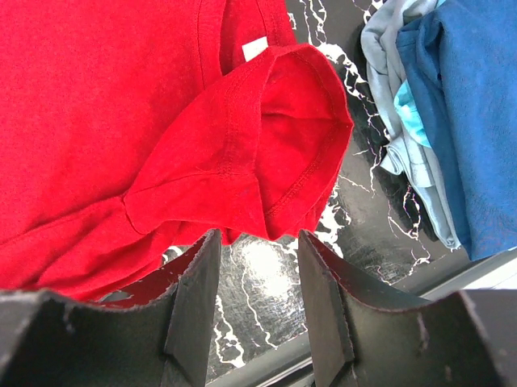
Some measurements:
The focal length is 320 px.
### Is 7.2 cm more than the distance from the fingertips to the red cloth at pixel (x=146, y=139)?
No

